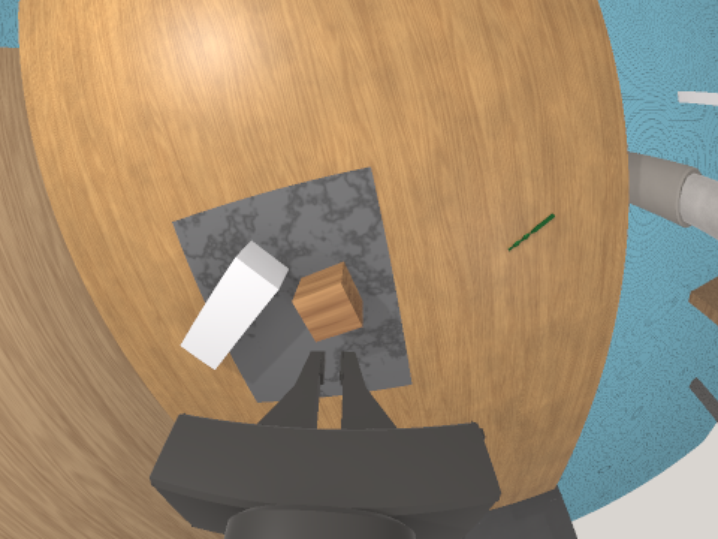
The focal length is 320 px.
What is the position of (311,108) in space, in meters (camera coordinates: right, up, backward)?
(-0.043, 0.149, -0.264)

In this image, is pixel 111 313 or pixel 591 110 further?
pixel 111 313

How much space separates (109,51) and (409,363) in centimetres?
53.5

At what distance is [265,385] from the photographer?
1.326ft

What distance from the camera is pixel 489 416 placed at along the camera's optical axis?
0.43 meters

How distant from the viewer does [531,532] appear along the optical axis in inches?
20.14

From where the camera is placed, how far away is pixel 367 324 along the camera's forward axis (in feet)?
1.18

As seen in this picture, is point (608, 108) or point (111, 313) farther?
point (111, 313)

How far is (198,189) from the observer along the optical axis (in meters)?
0.29

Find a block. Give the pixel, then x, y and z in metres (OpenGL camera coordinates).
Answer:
(329, 303), at (-0.027, -0.031, -0.289)

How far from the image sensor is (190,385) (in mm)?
414

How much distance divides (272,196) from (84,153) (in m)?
0.27

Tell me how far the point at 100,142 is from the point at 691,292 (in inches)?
94.35

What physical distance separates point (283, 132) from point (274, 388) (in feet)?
1.07

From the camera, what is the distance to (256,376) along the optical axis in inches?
15.65

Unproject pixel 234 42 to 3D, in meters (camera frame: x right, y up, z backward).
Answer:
(-0.119, 0.220, -0.233)

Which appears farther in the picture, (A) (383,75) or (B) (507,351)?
(B) (507,351)

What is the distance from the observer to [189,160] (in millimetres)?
281
